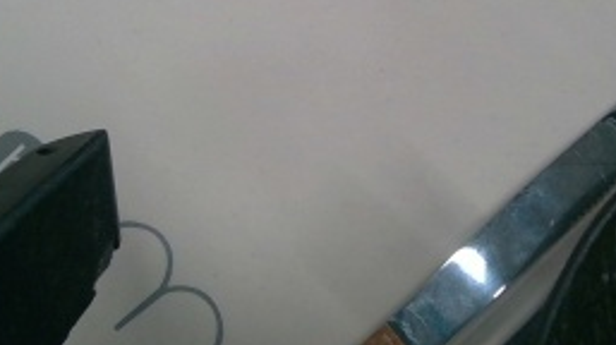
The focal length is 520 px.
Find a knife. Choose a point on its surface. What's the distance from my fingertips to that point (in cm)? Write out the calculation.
Where the fingertips would meet: at (358, 157), depth ≈ 11.2 cm
Knife: at (521, 231), depth ≈ 13.9 cm
Ahead = object depth - fingertip depth = 13.9 - 11.2 = 2.7 cm
Right of the fingertips ≈ 4.6 cm
Down from the fingertips ≈ 2.2 cm
Total distance = sqrt(ahead^2 + right^2 + down^2) = sqrt(2.7^2 + 4.6^2 + 2.2^2) = 5.8 cm
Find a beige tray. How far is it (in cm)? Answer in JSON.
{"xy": [341, 13], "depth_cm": 16.2}
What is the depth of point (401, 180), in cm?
14.6
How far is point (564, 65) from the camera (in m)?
0.15
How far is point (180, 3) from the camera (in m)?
0.17
